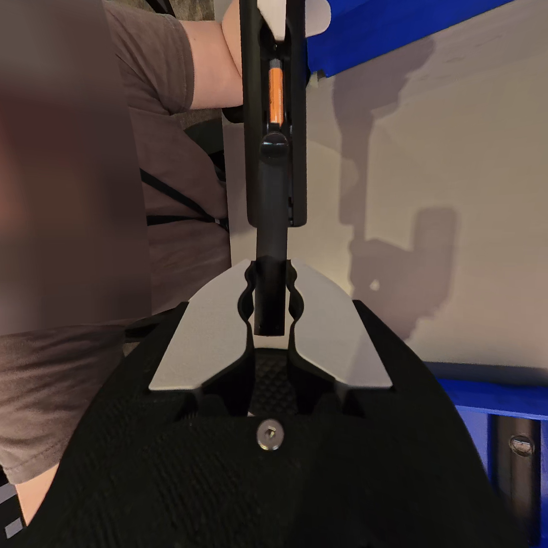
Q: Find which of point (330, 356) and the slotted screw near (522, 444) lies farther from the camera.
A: slotted screw near (522, 444)
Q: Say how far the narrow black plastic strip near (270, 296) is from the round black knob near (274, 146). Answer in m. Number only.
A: 0.087
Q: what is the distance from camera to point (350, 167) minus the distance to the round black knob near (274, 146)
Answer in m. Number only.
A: 0.247
